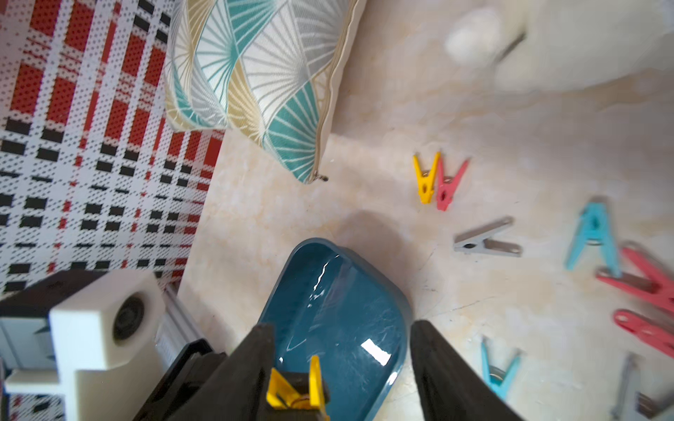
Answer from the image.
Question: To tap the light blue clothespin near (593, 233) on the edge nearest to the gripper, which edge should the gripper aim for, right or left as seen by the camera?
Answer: Left

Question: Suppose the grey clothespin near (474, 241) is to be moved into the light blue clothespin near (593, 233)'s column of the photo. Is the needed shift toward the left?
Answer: No

